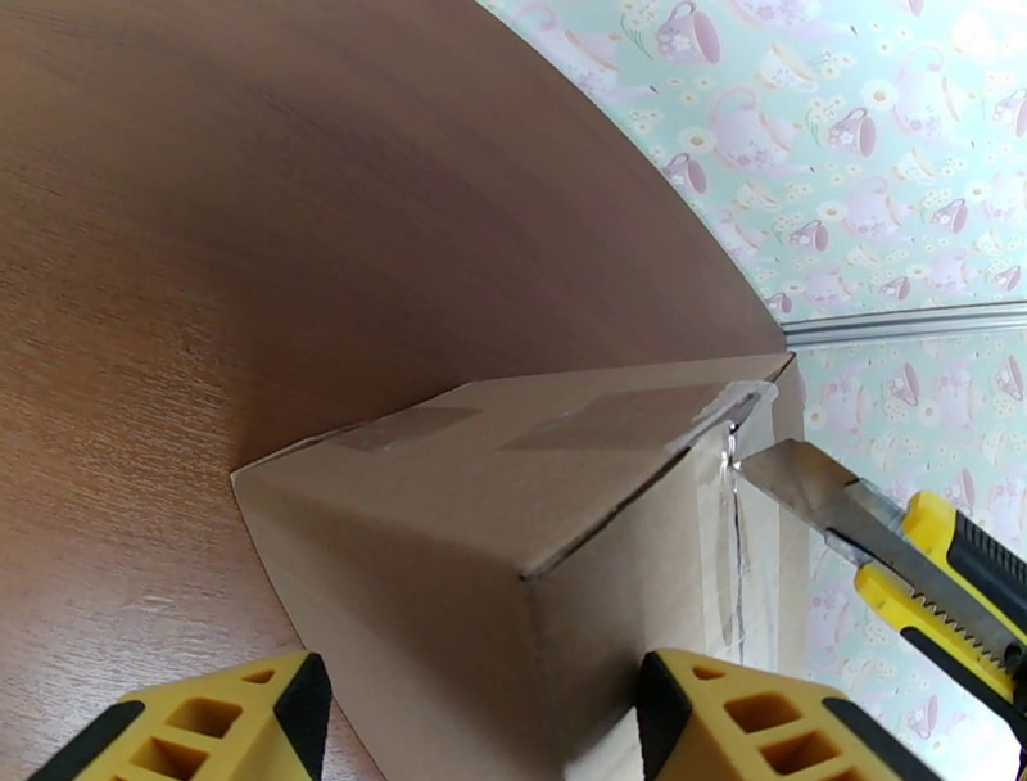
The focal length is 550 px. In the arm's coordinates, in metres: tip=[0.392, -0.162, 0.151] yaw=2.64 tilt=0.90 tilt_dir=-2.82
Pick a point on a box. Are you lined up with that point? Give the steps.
Box: pixel (483, 551)
Spot straight below the gripper: (499, 670)
Error right in the image ≈ -0.007 m
Error up in the image ≈ 0.023 m
Image right, in the arm's axes = (cos(yaw), sin(yaw)) = (cos(2.64), sin(2.64)) = (-0.877, 0.481)
Image up, in the arm's axes = (-sin(yaw), cos(yaw)) = (-0.481, -0.877)
Move = error right × image right + error up × image up = -0.007 × (-0.877, 0.481) + 0.023 × (-0.481, -0.877) = (-0.005, -0.024) m
New position = tip + move = (0.392, -0.162) + (-0.005, -0.024) = (0.387, -0.186) m
Length of the move = √((-0.005)² + (-0.024)²) = 0.025 m
Lined up (within 0.02 m)? 0.025 ≥ 0.02, so no
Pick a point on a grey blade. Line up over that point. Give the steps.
Grey blade: pixel (846, 508)
Spot straight below the gripper: (499, 670)
Error right in the image ≈ 0.056 m
Error up in the image ≈ 0.027 m
Image right, in the arm's axes = (cos(yaw), sin(yaw)) = (cos(2.64), sin(2.64)) = (-0.877, 0.481)
Image up, in the arm's axes = (-sin(yaw), cos(yaw)) = (-0.481, -0.877)
Move = error right × image right + error up × image up = 0.056 × (-0.877, 0.481) + 0.027 × (-0.481, -0.877) = (-0.062, 0.003) m
New position = tip + move = (0.392, -0.162) + (-0.062, 0.003) = (0.330, -0.159) m
Length of the move = √((-0.062)² + 0.003²) = 0.062 m
Lined up to begin with (within 0.02 m)? 0.062 ≥ 0.02, so no
